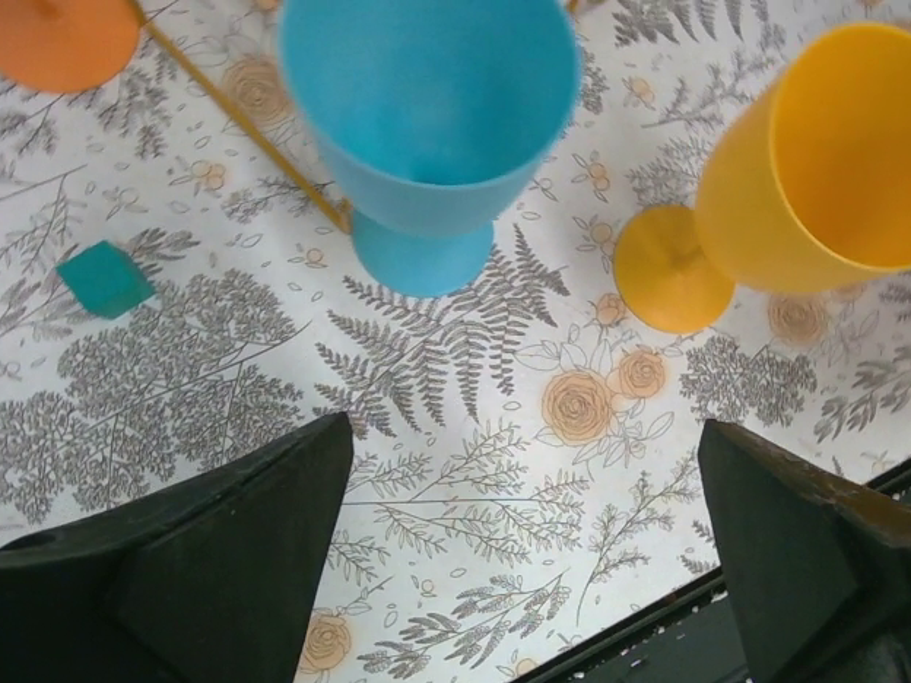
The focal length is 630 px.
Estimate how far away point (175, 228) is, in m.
0.314
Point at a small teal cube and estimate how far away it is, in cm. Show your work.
Location: (101, 273)
Edges: (78, 298), (134, 261)
Size in the image = √((134 − 78)² + (298 − 261)²) = 67 px
Physical size ≈ 2.9 cm
Distance from the camera = focal length × physical size ÷ size in the image = 630 × 2.9 ÷ 67 = 27.3 cm
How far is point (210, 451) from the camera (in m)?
0.306
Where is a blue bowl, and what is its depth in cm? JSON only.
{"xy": [431, 80], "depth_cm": 22.7}
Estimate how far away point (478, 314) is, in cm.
33.8
